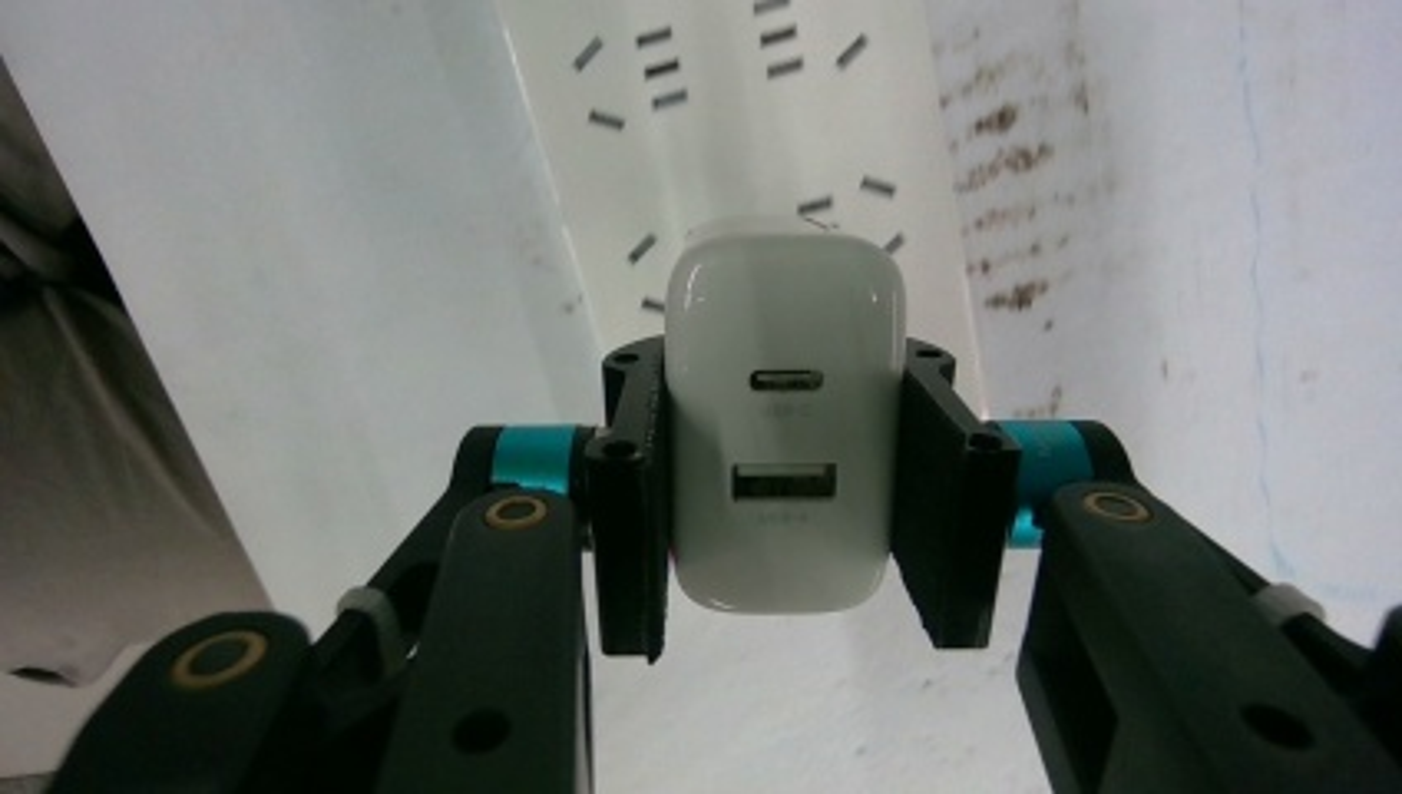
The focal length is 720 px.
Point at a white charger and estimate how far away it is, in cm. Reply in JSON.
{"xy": [788, 448], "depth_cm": 9.7}
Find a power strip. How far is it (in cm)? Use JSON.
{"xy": [729, 114], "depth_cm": 15.3}
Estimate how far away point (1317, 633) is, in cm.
6.3
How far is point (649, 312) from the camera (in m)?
0.166
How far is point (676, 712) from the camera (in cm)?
23.3
